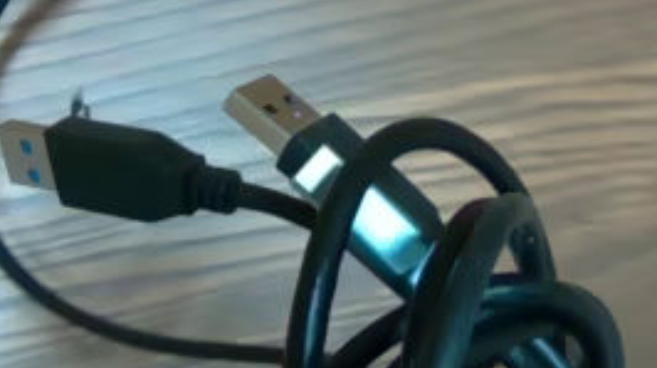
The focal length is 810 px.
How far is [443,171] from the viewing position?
1.001 feet

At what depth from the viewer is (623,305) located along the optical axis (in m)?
0.318

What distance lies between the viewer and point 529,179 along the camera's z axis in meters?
0.314

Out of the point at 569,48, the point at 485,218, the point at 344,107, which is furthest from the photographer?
the point at 569,48

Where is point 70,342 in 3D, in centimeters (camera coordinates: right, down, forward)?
(-8.1, 5.1, 26.6)

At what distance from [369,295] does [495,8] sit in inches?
4.84

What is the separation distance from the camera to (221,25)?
28.9 centimetres

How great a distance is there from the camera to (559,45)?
1.060ft

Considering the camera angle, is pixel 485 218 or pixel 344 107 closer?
pixel 485 218

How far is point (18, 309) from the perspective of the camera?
263 mm

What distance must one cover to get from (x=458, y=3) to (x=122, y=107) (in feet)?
0.426

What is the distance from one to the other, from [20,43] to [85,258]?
0.230 ft

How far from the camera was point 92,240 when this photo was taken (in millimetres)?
271

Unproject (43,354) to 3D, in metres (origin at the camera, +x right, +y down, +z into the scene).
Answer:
(-0.089, 0.055, 0.263)

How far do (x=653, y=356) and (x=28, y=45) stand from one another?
0.858 feet

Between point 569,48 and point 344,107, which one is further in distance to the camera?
point 569,48

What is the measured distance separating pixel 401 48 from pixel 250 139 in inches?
2.64

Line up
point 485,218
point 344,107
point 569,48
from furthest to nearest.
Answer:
point 569,48, point 344,107, point 485,218

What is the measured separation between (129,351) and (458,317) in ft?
0.654

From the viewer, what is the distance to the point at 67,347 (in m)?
0.265

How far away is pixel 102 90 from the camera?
0.909ft

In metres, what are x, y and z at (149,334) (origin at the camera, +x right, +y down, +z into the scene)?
(-0.058, 0.050, 0.272)
